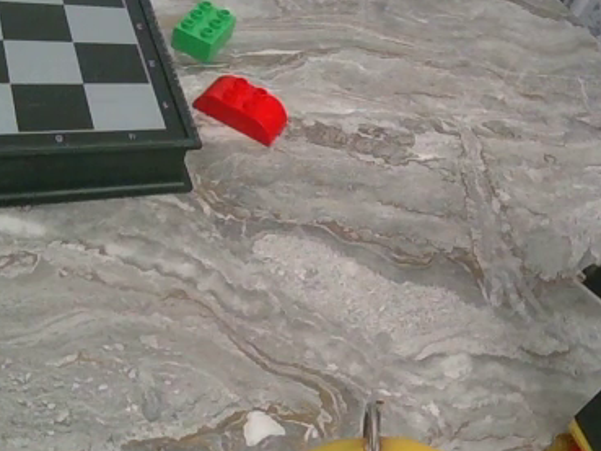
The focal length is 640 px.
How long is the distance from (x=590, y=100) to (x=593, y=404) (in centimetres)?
42.3

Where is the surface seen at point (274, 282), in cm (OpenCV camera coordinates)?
(-1.5, 3.5, 39.9)

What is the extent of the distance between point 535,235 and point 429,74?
0.638ft

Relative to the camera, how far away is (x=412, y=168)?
50.3cm

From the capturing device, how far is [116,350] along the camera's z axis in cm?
34.4

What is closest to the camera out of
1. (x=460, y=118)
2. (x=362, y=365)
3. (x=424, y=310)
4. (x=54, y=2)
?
(x=362, y=365)

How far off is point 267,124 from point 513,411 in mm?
257

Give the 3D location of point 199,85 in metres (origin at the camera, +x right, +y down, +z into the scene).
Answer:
(-0.076, -0.106, 0.496)

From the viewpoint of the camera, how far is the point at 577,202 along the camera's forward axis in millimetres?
536

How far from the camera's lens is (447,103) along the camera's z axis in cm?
57.4

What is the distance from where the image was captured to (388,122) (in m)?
0.532

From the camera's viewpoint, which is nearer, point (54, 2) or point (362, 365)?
point (362, 365)

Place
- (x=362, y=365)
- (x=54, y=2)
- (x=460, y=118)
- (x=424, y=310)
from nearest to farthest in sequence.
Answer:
(x=362, y=365)
(x=424, y=310)
(x=54, y=2)
(x=460, y=118)

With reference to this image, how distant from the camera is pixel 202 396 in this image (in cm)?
34.0

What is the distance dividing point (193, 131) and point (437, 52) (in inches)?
12.68

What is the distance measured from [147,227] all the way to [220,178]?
66 millimetres

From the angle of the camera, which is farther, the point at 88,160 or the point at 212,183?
the point at 212,183

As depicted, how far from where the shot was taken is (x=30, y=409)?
314 millimetres

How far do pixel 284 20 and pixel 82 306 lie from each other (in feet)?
1.116

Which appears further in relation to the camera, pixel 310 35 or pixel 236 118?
pixel 310 35

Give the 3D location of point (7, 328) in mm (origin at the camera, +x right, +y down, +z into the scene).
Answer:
(-148, 52, 336)

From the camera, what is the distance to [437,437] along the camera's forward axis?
0.360 meters

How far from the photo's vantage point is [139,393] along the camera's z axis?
1.090 feet
